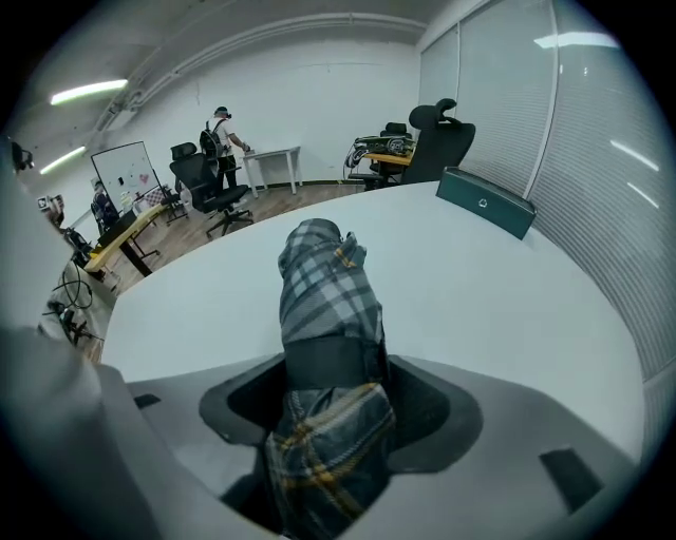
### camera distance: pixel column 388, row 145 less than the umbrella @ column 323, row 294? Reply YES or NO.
NO.

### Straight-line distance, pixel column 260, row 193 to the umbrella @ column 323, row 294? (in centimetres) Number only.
319.9

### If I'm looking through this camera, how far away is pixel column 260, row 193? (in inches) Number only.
100.3

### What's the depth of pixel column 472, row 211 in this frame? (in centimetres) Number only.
29.3

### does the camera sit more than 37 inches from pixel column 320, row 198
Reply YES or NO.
YES.

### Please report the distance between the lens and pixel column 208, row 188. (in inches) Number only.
50.2

